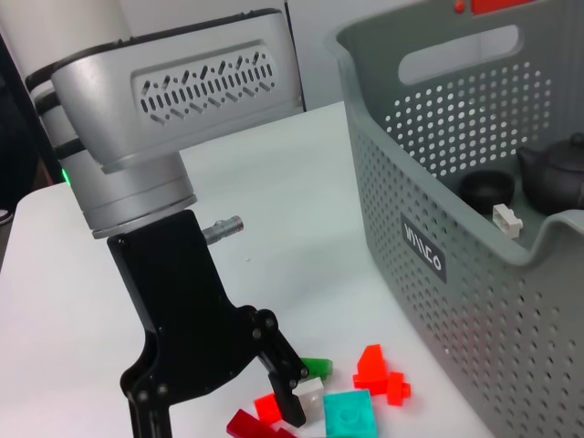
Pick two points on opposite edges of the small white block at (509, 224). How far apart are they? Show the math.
Physical span: about 3.4 cm
Opposite edges: (493, 206), (519, 235)
Apparent span = sqrt((519 - 493)^2 + (235 - 206)^2) = 39 px
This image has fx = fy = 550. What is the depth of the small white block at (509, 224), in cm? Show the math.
Distance from the camera = focal length * physical span / apparent span = 550 * 3.4 / 39 = 47.9 cm
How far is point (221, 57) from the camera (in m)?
0.25
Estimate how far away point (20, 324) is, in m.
0.52
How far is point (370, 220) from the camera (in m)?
0.44
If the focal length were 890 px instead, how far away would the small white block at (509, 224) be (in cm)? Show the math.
Distance from the camera = focal length * physical span / apparent span = 890 * 3.4 / 39 = 77.6 cm
